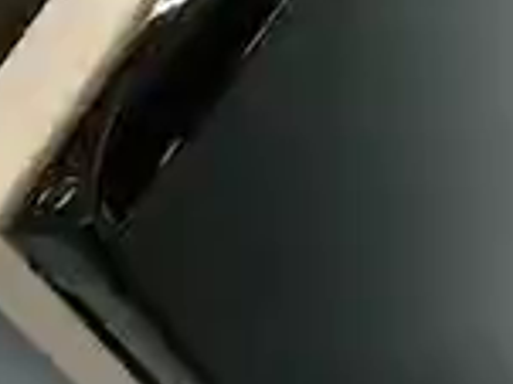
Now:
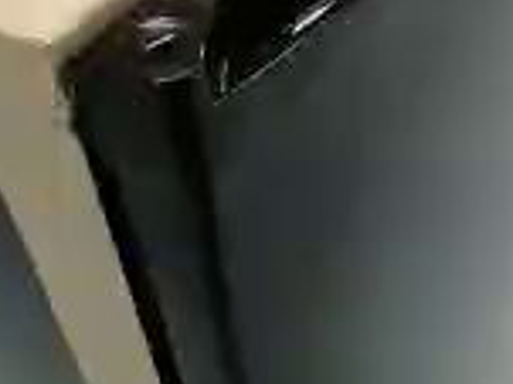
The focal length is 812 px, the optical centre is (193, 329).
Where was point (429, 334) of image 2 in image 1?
[442, 311]
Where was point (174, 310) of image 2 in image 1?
[166, 376]
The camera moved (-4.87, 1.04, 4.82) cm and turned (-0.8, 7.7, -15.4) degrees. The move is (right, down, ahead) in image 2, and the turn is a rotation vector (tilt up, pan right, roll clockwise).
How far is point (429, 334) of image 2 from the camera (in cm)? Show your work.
In image 1: (442, 311)
Lens distortion: small
Corrected for the turn = (442, 311) rotated by (0.8, -7.7, 15.4) degrees = (325, 351)
Shift in x = 325 - 429 = -104 px
Pixels from centre = 325 - 193 = 132 px
Depth = (focal length × move right - pixels from centre × move ahead) / shift = (812 × (-4.87) - 132 × 4.82) / (-104) = (-3954.44 - 636.24) / (-104) = -4590.68 / (-104) = 44.1 cm
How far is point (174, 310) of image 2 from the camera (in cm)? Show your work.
In image 1: (166, 376)
Lens distortion: small
Corrected for the turn = (166, 376) rotated by (0.8, -7.7, 15.4) degrees = (47, 342)
Shift in x = 47 - 174 = -127 px
Pixels from centre = 47 - 193 = -146 px
Depth = (focal length × move right - pixels from centre × move ahead) / shift = (812 × (-4.87) - (-146) × 4.82) / (-127) = (-3954.44 - (-703.72)) / (-127) = -3250.72 / (-127) = 25.6 cm
